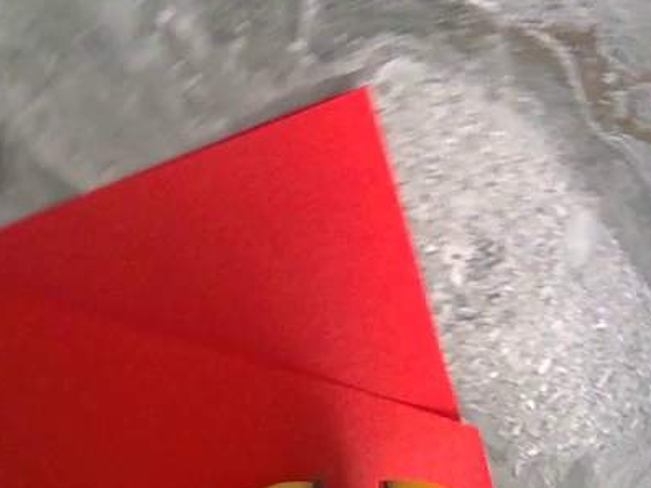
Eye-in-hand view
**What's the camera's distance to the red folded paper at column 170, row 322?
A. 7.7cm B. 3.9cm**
A

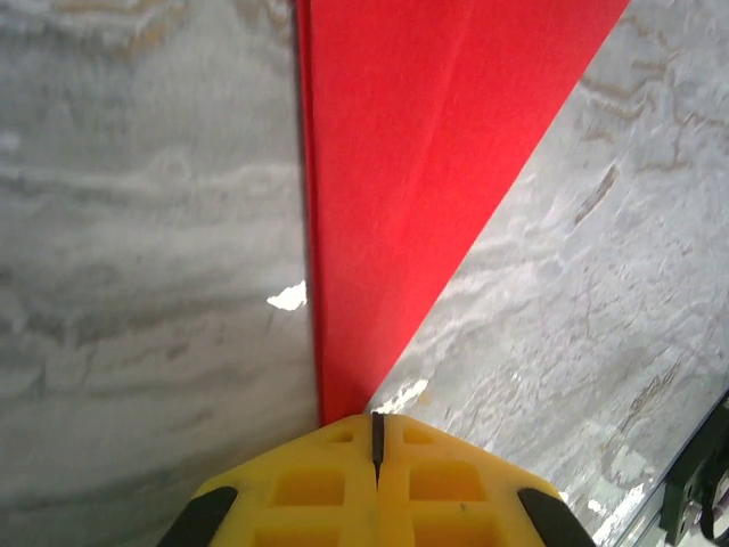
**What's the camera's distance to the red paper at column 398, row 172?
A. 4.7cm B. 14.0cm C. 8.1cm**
C

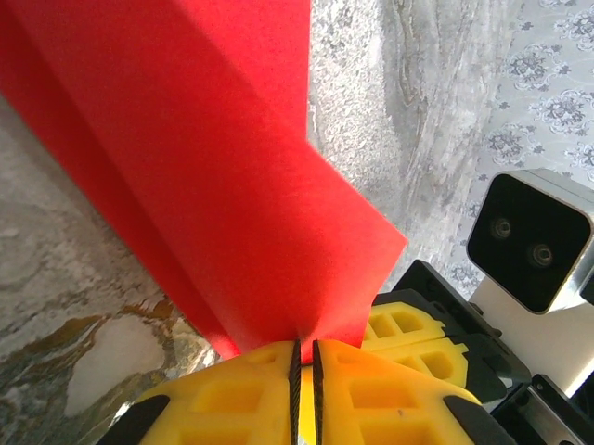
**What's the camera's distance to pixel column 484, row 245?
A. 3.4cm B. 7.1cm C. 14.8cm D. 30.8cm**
C

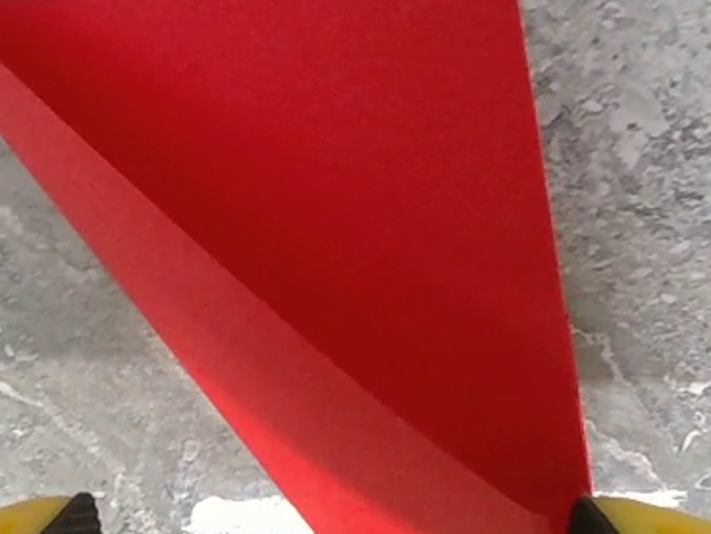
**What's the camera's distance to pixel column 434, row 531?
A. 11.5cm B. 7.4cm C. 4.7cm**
A

